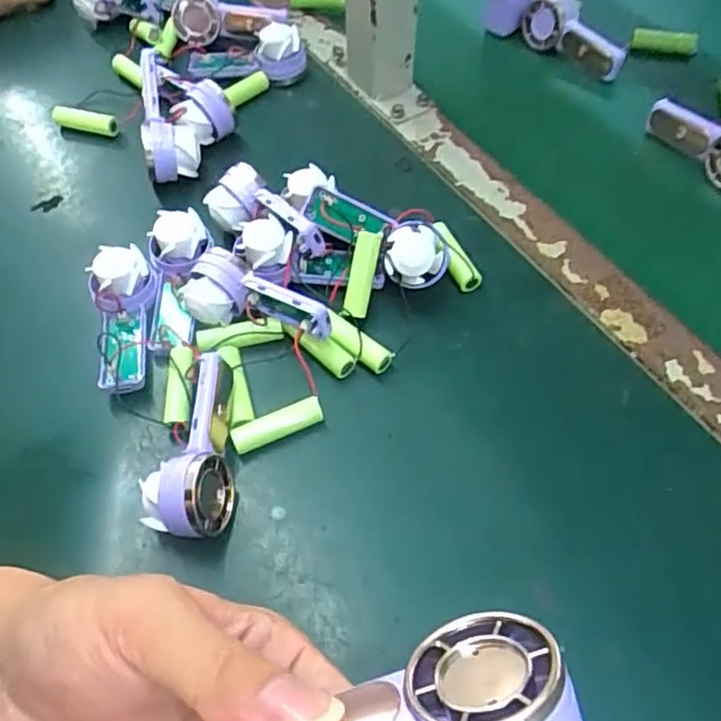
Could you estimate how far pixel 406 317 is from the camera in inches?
16.09

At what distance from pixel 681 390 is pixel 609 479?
7.1 centimetres

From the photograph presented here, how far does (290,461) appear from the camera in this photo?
356 mm

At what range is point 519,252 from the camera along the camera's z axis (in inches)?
17.15

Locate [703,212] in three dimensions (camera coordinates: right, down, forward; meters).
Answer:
(0.242, -0.104, 0.482)

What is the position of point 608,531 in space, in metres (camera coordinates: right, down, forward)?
(0.122, 0.084, 0.330)

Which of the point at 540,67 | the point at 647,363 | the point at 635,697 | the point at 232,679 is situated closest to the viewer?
the point at 232,679

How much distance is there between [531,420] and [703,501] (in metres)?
0.093

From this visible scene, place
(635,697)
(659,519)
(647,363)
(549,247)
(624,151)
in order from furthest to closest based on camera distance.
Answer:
(624,151), (549,247), (647,363), (659,519), (635,697)

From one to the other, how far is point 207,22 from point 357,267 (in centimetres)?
32.5

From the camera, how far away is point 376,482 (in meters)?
0.349

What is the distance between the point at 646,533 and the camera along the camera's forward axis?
1.078 ft

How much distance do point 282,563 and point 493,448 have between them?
0.129 metres

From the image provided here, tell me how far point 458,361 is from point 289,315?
0.338 ft

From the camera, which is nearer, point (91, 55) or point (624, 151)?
point (624, 151)

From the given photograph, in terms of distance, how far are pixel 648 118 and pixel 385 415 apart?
0.313 metres

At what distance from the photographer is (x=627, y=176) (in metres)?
0.529

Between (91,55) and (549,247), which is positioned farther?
(91,55)

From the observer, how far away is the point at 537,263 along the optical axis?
43.0 centimetres

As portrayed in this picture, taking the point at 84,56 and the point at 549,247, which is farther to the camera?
the point at 84,56

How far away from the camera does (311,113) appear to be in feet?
1.761

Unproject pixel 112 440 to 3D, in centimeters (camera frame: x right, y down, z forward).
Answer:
(-13.6, 4.4, 36.0)

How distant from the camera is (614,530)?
33.0 cm
